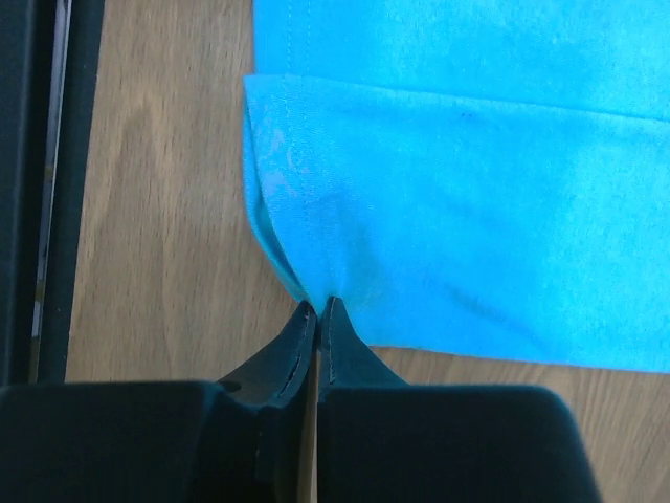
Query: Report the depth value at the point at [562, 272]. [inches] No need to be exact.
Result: 6 in
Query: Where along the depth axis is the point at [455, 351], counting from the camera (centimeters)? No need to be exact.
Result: 15 cm
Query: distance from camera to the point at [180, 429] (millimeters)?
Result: 32 mm
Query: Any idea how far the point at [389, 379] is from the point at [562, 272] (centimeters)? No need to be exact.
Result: 10 cm
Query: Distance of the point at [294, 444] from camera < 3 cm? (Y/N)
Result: N
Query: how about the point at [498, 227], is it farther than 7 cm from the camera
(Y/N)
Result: Y
